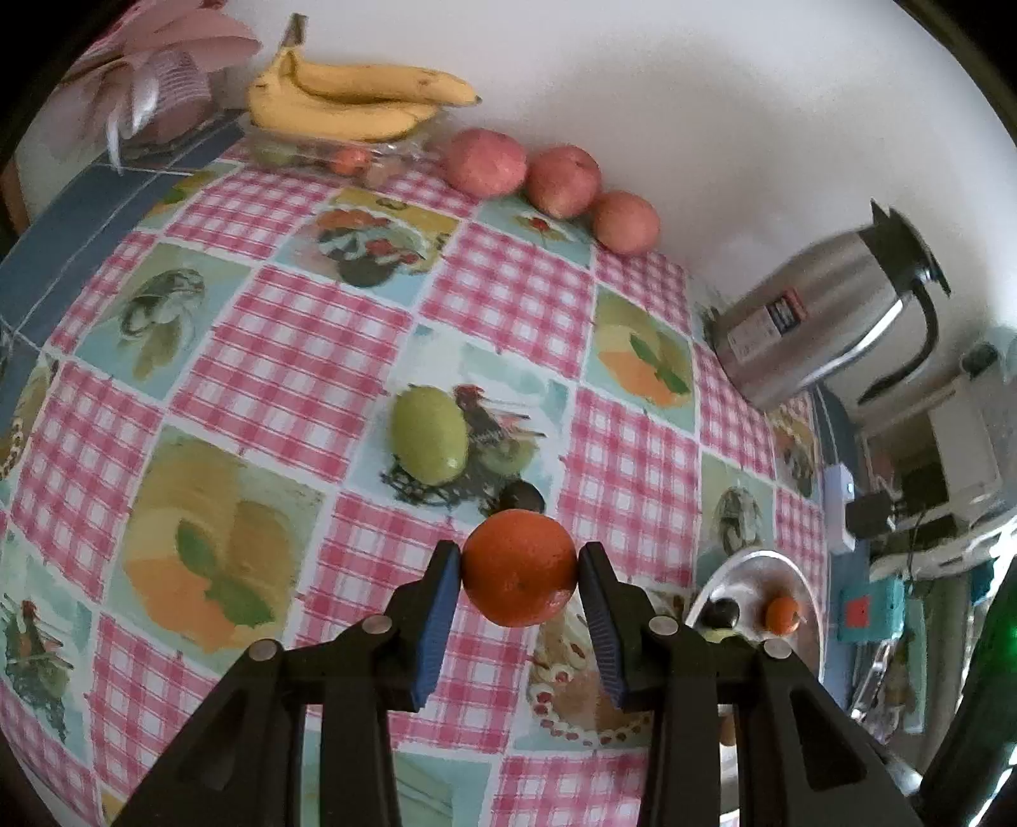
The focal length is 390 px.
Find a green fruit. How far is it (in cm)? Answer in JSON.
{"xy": [429, 426], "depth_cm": 18.4}
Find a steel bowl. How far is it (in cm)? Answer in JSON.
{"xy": [757, 576], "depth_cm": 26.8}
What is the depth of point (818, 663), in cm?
24.4
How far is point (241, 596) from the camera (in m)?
0.15
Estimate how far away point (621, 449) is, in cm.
26.7
